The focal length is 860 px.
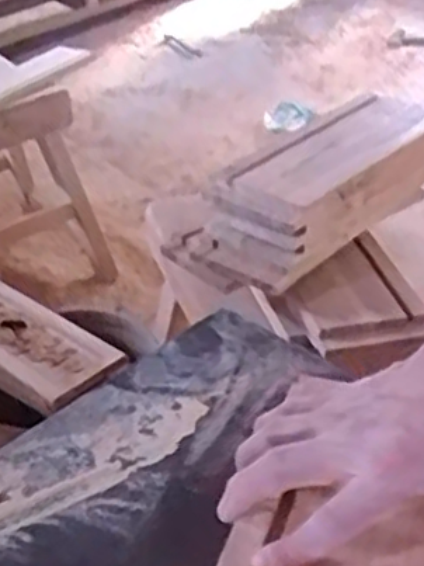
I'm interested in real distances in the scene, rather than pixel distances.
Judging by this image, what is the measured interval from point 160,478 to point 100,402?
0.283ft

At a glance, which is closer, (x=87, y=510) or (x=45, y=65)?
(x=87, y=510)

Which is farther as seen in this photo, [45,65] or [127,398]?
[45,65]

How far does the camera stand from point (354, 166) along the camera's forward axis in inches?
40.76

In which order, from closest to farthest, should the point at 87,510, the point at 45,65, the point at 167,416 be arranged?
the point at 87,510 → the point at 167,416 → the point at 45,65

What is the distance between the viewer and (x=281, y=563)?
439 mm

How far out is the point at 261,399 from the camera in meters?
0.589

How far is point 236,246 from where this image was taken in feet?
3.399

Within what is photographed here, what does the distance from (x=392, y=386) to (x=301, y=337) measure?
1.956ft

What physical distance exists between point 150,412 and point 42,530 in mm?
118

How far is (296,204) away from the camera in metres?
0.968

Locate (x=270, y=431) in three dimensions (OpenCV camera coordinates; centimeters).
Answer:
(3.3, 8.4, 48.2)

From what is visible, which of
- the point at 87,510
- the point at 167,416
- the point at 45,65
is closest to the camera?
the point at 87,510

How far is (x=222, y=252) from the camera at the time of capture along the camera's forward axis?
1043mm

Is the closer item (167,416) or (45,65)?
(167,416)

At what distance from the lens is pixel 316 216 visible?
39.21 inches

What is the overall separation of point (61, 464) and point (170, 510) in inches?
3.42

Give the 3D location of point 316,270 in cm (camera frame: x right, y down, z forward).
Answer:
(12.7, -1.3, 108.3)

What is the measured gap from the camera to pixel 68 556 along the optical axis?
490 millimetres

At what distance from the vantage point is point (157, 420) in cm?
57.7

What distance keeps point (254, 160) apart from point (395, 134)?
18.7cm

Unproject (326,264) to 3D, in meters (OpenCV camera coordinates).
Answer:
(0.139, -0.020, 1.086)
